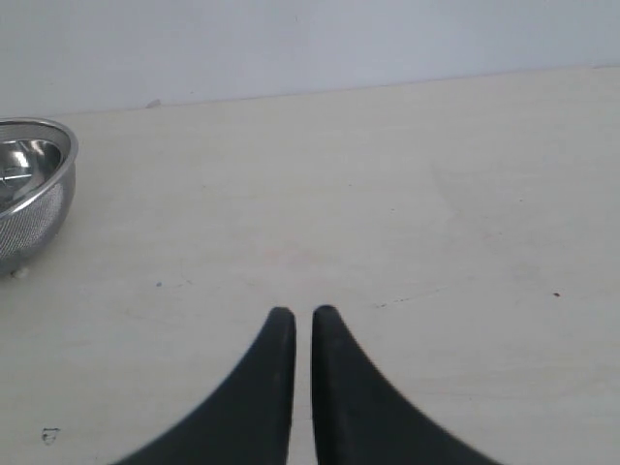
- the bare table at pixel <436, 194> or the point at <582, 342> nearer to camera
- The point at <582, 342>.
